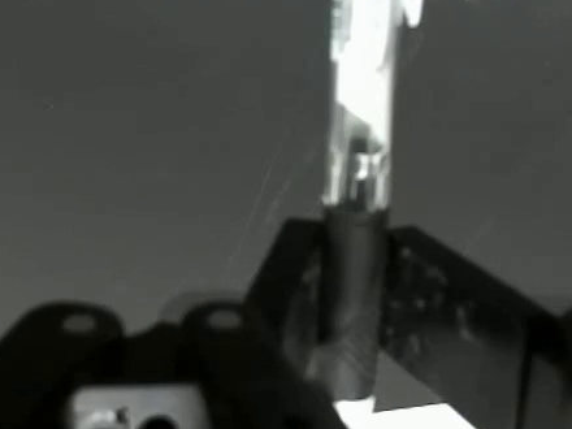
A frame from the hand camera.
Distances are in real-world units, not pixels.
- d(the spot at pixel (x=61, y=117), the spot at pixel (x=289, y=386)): 37 cm
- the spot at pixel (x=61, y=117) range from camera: 45 cm
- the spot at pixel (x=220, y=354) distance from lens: 12 cm
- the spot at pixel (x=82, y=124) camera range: 45 cm
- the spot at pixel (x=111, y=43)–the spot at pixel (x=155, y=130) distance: 6 cm
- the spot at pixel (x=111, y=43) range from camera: 40 cm
